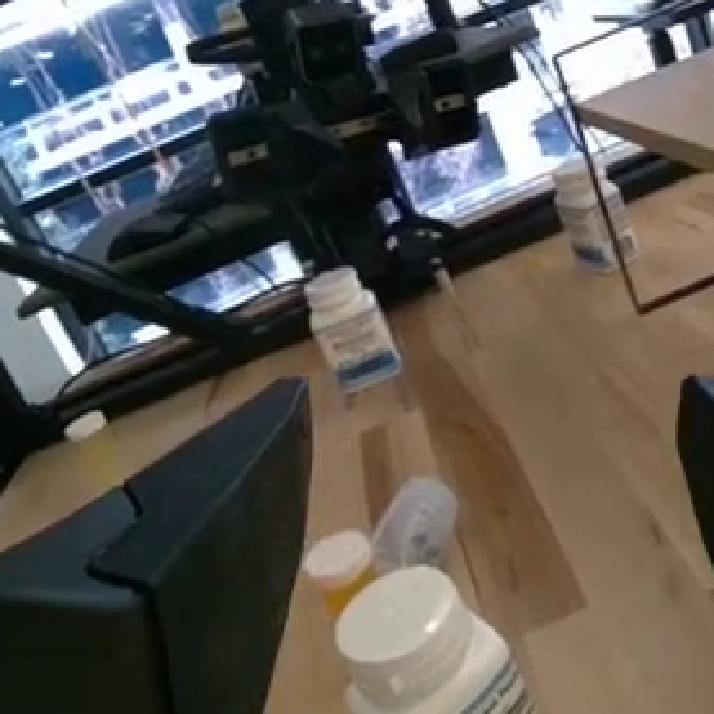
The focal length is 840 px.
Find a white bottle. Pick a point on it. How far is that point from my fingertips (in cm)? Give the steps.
Where the fingertips would meet: at (508, 408), depth ≈ 10.9 cm
White bottle: at (426, 656), depth ≈ 23.9 cm
Ahead = object depth - fingertip depth = 23.9 - 10.9 = 13.0 cm
Right of the fingertips ≈ -1.1 cm
Down from the fingertips ≈ 9.3 cm
Distance = √(ahead² + right² + down²) = √(13.0² + (-1.1)² + 9.3²) = 16.0 cm
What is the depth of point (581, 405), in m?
0.483
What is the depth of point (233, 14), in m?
0.703
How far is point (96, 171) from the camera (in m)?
2.738
